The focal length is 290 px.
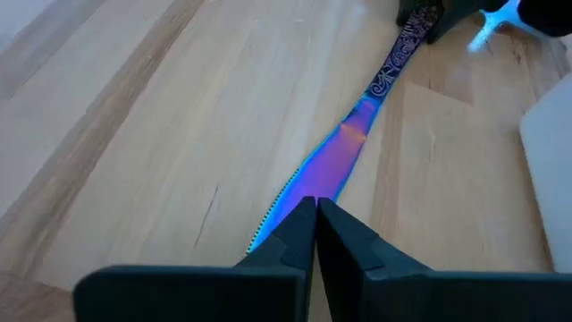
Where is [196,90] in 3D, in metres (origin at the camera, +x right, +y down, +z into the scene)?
(-0.045, -0.036, 0.140)

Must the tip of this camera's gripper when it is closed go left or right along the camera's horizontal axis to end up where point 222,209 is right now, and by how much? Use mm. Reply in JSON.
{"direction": "left", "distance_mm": 37}

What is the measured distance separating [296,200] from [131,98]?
88mm

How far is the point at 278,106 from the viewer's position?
14.4 centimetres

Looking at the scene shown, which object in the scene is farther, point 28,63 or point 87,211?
point 28,63

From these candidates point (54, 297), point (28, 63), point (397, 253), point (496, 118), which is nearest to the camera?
point (397, 253)

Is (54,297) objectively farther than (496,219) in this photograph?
No

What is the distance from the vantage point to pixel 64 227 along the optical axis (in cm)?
10.3

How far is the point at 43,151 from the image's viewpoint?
4.47 inches

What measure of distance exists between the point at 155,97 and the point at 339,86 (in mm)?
93

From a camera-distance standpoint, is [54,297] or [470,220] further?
[470,220]

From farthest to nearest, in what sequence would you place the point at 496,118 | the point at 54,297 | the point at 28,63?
the point at 496,118
the point at 28,63
the point at 54,297

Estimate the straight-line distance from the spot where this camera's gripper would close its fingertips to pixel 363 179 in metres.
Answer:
0.036

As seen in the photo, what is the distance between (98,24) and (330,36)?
0.125 m

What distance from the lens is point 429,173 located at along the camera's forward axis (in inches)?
5.57

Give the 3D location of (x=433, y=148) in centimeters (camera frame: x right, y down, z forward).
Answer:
(7.5, -0.8, 14.9)

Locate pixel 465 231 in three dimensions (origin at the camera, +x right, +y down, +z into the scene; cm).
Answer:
(8.1, 3.1, 13.2)

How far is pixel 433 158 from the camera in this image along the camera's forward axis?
0.146 m

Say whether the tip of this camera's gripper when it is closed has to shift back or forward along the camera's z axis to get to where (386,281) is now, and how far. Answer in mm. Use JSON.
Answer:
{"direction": "back", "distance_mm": 63}

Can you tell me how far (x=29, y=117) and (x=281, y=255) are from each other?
0.125 metres

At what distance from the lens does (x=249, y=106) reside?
0.464ft

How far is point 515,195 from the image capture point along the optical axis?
14.6 centimetres

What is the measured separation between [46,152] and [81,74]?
4.1 cm

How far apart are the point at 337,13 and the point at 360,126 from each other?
87mm

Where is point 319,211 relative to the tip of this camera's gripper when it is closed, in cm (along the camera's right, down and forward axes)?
(0.0, -0.4, -1.7)

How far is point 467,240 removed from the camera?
0.130 metres

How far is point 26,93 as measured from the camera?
12.3cm
